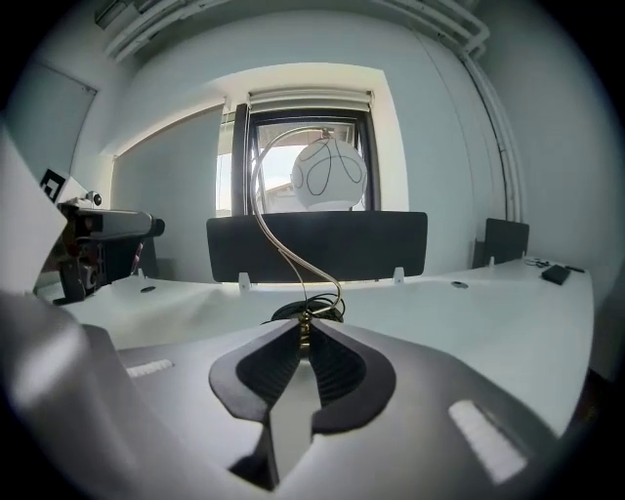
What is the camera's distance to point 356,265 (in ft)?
1.546

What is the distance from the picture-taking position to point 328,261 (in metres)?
0.467

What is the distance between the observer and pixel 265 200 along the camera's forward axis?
0.869m

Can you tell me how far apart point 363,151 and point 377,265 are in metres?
0.698

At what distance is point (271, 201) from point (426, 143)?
881 mm

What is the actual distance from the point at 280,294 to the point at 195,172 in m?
0.748

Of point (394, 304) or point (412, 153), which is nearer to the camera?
point (394, 304)

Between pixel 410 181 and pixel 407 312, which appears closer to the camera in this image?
pixel 407 312

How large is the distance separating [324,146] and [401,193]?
518mm

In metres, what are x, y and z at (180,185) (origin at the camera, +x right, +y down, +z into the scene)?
(-0.704, -0.337, 0.600)

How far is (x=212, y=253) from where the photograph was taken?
0.464 meters

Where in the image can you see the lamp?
(327, 176)

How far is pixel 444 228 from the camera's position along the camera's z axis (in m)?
0.541

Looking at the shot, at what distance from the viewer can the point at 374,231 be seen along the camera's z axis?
0.450 meters

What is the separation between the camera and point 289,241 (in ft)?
1.492

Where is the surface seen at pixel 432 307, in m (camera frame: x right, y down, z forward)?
(0.320, 0.158, 0.310)

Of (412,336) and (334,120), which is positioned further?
(334,120)

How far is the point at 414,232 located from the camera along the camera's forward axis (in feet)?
1.486
